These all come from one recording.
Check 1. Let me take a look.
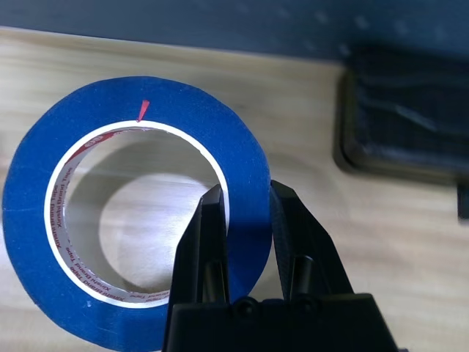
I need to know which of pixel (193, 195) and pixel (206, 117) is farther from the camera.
Farther: pixel (193, 195)

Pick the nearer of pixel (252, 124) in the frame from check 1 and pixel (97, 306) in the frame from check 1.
Pixel (97, 306) in the frame from check 1.

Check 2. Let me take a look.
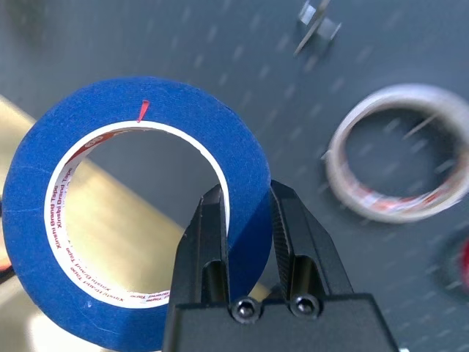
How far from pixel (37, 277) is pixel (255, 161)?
roughly 101 mm

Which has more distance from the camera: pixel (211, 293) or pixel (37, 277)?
Pixel (37, 277) is further.

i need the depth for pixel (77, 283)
About 119 mm.

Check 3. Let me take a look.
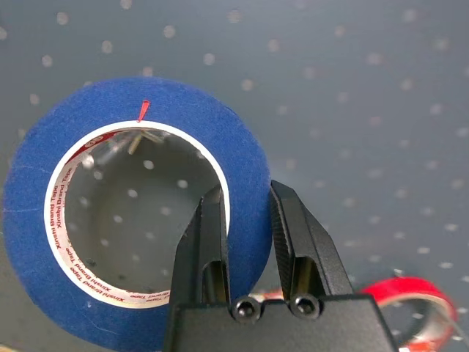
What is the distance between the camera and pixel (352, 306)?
Roughly 63 mm from the viewpoint.

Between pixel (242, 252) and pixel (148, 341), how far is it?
I get 52 mm.

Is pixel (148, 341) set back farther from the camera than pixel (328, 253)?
Yep.

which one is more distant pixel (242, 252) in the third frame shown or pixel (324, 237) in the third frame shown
It's pixel (242, 252) in the third frame shown.

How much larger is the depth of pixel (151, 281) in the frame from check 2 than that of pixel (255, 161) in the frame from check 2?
189 mm, approximately.

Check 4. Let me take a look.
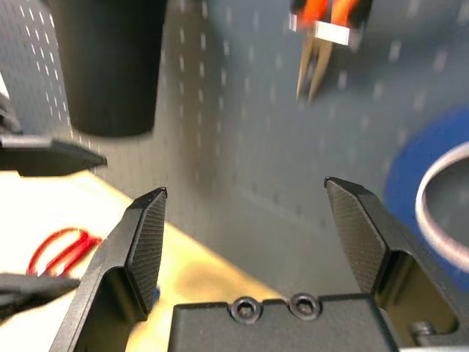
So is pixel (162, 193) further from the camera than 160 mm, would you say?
Nope.

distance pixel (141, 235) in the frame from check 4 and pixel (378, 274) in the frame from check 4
My estimate is 74 mm.

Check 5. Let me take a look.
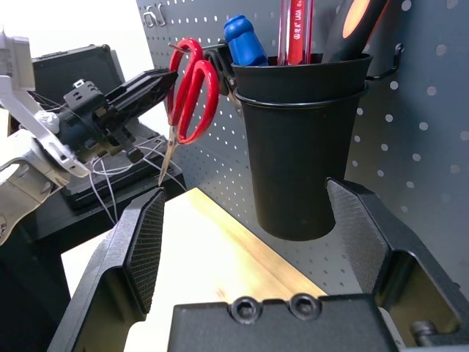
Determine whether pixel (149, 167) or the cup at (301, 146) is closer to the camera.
That would be the cup at (301, 146).

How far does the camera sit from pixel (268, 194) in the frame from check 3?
The depth is 125 mm.

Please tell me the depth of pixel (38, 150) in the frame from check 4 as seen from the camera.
163 mm from the camera.

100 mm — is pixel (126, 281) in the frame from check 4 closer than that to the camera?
Yep.

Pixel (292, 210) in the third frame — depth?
It's roughly 107 mm from the lens.

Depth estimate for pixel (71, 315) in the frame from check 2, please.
Maybe 117 mm.

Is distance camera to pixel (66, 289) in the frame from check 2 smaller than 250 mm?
Yep.

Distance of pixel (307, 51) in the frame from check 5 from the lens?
Roughly 182 mm from the viewpoint.

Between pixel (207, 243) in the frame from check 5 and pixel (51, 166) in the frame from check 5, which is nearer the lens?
Pixel (51, 166) in the frame from check 5 is the nearer one.

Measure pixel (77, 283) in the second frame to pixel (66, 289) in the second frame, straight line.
Roughly 5 mm.

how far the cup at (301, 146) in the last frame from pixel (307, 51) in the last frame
66 mm or so.

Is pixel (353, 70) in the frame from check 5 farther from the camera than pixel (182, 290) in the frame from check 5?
Nope.

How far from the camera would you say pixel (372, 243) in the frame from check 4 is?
It's about 87 mm away.

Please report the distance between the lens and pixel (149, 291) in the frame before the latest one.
Looks like 96 mm.

